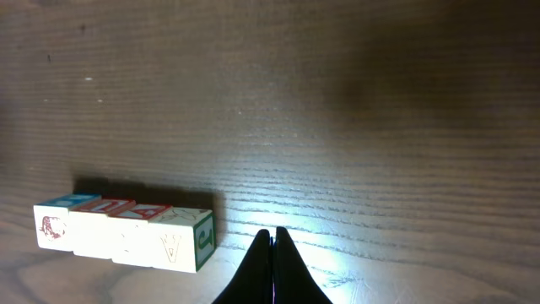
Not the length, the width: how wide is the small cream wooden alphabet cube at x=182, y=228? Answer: ~1.6 inches
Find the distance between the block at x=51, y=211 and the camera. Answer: ~7.1 inches
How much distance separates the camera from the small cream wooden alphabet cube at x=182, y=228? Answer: ~6.2 inches
